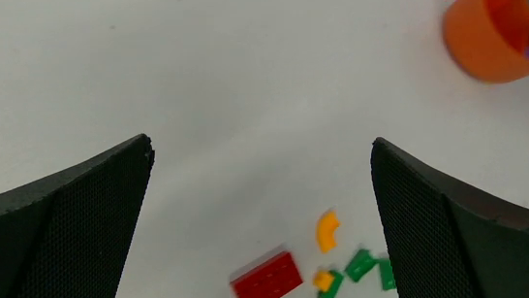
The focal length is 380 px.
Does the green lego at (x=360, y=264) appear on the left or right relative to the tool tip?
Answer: Right, as far as I can tell.
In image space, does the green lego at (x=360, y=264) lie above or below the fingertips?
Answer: The green lego at (x=360, y=264) appears below the fingertips in the photo.
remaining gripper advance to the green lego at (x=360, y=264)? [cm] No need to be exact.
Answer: 4 cm or so.
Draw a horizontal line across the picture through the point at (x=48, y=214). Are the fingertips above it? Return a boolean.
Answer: True.
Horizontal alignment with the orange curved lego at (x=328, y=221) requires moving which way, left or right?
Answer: Hmm, right.
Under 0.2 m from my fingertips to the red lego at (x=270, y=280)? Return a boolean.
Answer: False
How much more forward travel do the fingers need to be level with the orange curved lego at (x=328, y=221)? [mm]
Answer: Approximately 76 mm.
